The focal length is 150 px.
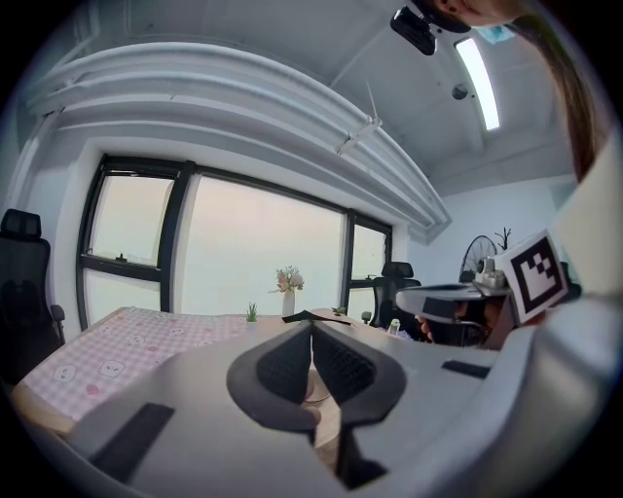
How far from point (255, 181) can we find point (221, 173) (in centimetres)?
29.8

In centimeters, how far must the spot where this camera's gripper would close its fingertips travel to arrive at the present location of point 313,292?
145.2

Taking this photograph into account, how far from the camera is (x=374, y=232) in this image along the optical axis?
1.995 meters

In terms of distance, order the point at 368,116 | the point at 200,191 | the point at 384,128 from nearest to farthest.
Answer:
the point at 368,116 → the point at 200,191 → the point at 384,128

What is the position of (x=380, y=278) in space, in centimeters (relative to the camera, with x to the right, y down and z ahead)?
(76.4, 33.6, 151.7)

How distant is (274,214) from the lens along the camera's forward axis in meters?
1.330

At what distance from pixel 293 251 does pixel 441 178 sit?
331.3cm

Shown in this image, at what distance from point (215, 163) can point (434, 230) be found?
344.5cm

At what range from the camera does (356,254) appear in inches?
70.78

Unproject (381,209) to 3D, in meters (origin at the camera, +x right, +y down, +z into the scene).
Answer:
(0.822, -0.456, 1.597)

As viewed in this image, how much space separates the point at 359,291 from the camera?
180.6 cm

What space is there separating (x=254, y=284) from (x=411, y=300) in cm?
125.1

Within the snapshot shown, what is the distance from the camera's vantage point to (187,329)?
0.500 m

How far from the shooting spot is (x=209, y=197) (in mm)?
1047

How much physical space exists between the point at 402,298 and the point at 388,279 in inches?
60.58

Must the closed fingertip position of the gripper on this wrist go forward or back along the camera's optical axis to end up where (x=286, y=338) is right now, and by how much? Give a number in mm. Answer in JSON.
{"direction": "back", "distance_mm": 32}

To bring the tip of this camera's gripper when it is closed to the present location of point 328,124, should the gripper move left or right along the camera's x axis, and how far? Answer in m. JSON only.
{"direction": "right", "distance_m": 0.112}

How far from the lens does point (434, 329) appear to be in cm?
12.1

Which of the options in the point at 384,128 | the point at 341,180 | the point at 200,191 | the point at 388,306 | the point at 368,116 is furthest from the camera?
the point at 384,128

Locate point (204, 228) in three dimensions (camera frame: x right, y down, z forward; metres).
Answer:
(-0.856, -0.165, 1.031)

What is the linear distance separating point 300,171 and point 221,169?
668 mm

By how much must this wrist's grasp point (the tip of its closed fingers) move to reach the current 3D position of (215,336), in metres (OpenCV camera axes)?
(-0.425, 0.332, 0.411)

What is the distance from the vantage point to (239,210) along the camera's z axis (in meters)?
1.175

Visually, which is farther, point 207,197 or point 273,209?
point 273,209

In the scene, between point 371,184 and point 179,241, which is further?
point 371,184

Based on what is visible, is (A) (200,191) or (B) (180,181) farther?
(A) (200,191)

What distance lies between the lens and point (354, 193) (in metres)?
1.380
